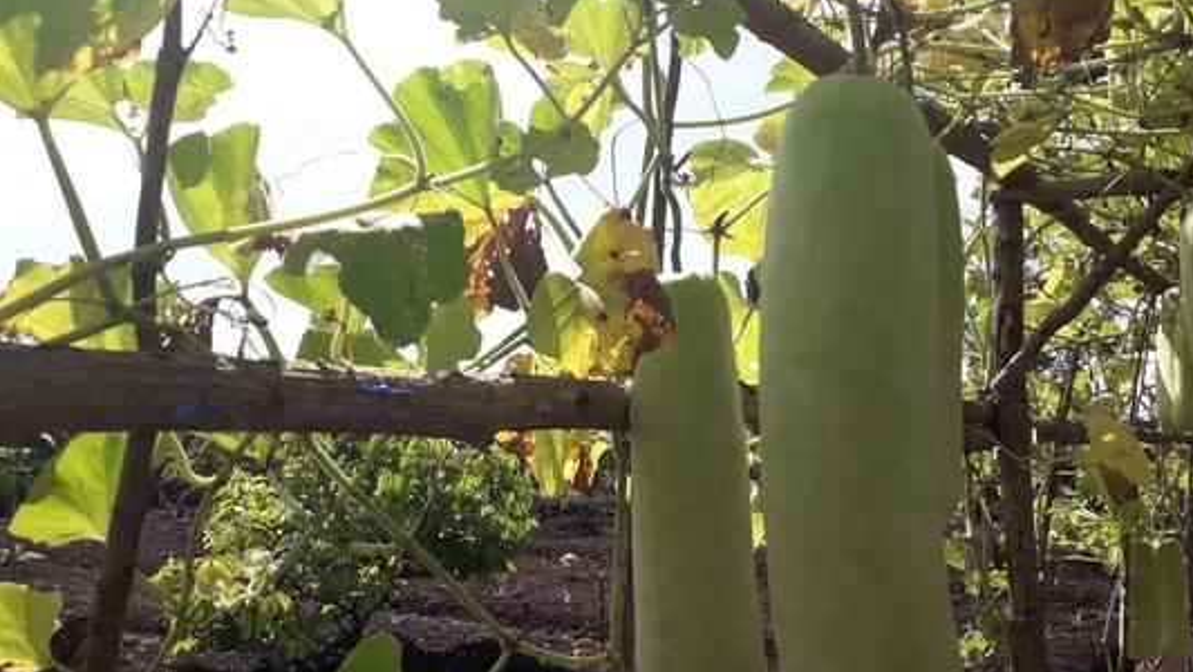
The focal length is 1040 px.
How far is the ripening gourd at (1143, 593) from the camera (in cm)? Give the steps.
Edge pixels: (1141, 540), (1143, 661)
Actual size: about 32.1 cm
Size in pixels = sqrt((1143 - 1141)^2 + (661 - 540)^2) = 121 px
Depth = focal length * actual size / size in pixels = 1040 * 32.1 / 121 = 275.9 cm
